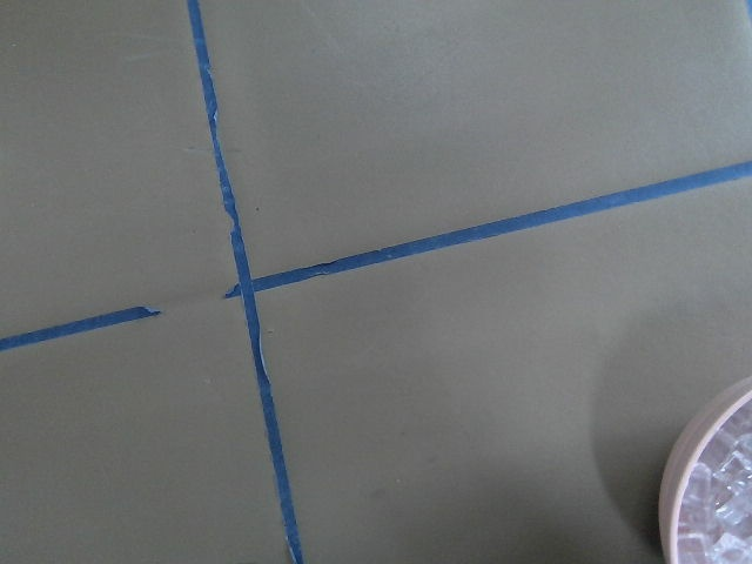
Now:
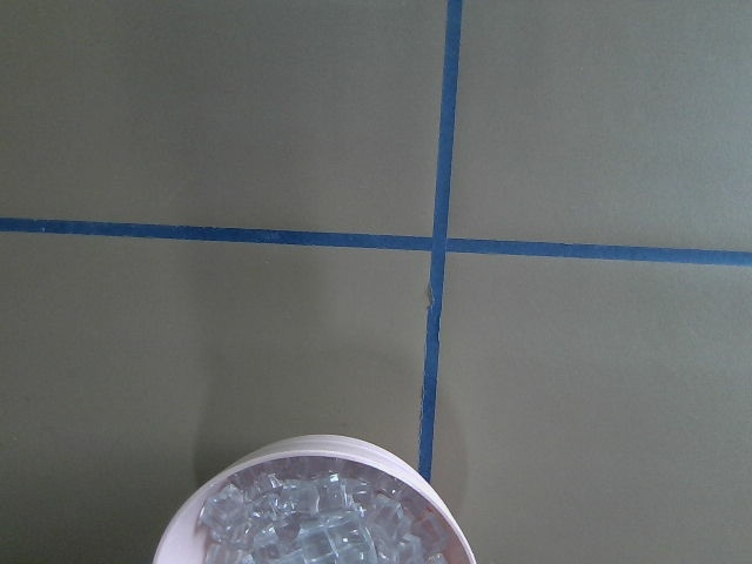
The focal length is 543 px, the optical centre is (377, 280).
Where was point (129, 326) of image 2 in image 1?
[493, 328]
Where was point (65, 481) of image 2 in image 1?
[460, 515]
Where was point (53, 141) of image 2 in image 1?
[382, 172]
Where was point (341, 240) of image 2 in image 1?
[691, 182]
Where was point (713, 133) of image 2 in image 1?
out of view
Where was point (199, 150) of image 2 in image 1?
[523, 139]
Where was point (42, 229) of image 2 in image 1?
[388, 256]
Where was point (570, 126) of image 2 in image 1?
out of view
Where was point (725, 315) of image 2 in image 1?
out of view
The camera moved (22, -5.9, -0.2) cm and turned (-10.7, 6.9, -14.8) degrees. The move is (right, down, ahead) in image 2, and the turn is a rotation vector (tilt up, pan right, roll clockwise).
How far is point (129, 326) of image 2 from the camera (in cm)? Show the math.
Same point in image 1: (493, 328)
Lens distortion: small
With the camera's turn undone = (493, 328) rotated by (10.7, -6.9, 14.8) degrees = (424, 247)
Shift in x = 424 − 129 = 295 px
Pixels from centre = 424 − 377 = 47 px
Depth = (focal length × move right − pixels from centre × move ahead) ÷ shift = (543 × 22 − 47 × (-0.2)) ÷ 295 = (11946 − (-9.4)) ÷ 295 = 11955.4 ÷ 295 = 40.5 cm
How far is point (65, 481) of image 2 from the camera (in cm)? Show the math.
Same point in image 1: (460, 515)
Lens distortion: small
With the camera's turn undone = (460, 515) rotated by (10.7, -6.9, 14.8) degrees = (346, 407)
Shift in x = 346 − 65 = 281 px
Pixels from centre = 346 − 377 = -31 px
Depth = (focal length × move right − pixels from centre × move ahead) ÷ shift = (543 × 22 − (-31) × (-0.2)) ÷ 281 = (11946 − 6.2) ÷ 281 = 11939.8 ÷ 281 = 42.5 cm
